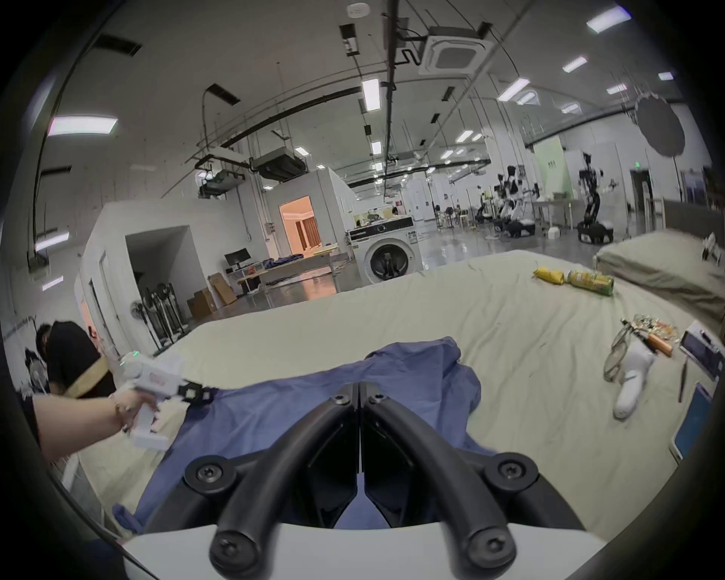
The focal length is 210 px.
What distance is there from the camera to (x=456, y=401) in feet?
0.850

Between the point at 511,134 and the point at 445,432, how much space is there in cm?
791.8

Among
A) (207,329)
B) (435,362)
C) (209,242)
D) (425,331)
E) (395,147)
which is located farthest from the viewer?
(395,147)

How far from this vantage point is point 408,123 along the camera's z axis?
6352mm

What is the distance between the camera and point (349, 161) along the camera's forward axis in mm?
7537

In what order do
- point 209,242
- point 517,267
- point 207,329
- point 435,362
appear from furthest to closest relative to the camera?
point 209,242, point 207,329, point 517,267, point 435,362

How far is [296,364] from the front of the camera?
19.98 inches

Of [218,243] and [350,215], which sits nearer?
[218,243]

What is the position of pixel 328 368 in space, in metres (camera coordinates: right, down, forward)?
(-0.078, 0.176, 0.458)

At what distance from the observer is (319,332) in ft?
2.149

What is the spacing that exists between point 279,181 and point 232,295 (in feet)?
12.778

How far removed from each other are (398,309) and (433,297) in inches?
4.80

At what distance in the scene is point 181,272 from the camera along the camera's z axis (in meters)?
4.438

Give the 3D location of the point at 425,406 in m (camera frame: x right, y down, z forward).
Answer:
(0.092, 0.170, 0.278)

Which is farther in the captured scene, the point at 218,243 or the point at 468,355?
the point at 218,243

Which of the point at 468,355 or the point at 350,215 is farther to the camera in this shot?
the point at 350,215

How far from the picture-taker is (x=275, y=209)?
6440 millimetres

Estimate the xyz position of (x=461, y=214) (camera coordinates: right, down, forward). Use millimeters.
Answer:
(3465, -2668, 6713)

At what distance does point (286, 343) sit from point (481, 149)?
30.352ft

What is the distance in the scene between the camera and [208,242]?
4.690m

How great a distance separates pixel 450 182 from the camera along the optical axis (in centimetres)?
672.2

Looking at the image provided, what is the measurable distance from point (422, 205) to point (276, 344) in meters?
7.549

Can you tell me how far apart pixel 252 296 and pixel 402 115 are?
7.987 meters
